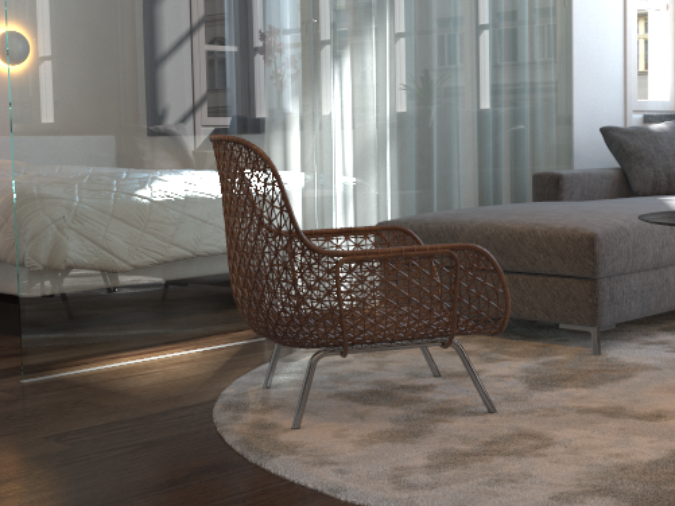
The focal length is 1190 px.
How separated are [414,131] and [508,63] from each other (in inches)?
27.2

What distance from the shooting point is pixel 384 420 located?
2936 millimetres

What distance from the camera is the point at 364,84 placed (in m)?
4.55

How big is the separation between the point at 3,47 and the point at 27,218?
3742 millimetres

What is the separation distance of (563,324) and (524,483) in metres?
1.51

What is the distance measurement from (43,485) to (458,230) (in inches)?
76.3

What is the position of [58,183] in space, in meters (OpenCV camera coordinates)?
(-0.84, -0.21, 3.66)

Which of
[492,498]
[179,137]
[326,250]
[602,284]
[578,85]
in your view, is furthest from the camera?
[578,85]

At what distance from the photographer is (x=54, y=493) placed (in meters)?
2.45

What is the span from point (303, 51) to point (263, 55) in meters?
0.19

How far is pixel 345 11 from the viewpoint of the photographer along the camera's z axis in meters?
4.46

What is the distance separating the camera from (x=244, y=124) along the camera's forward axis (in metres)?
4.15

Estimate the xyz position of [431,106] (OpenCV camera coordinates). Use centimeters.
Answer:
(38, -60, 483)

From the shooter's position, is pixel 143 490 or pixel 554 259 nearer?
pixel 143 490

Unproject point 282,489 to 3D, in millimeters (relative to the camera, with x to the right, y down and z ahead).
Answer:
(-110, 475, 2418)

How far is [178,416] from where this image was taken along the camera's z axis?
10.2ft

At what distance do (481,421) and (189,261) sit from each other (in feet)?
4.79

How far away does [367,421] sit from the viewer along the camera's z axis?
2925mm

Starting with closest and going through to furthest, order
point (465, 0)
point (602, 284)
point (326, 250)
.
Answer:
point (326, 250) < point (602, 284) < point (465, 0)

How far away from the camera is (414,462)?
2.55 meters

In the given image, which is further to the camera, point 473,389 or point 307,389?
point 473,389

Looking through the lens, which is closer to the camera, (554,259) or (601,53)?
(554,259)

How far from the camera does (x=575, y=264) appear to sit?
3717 millimetres
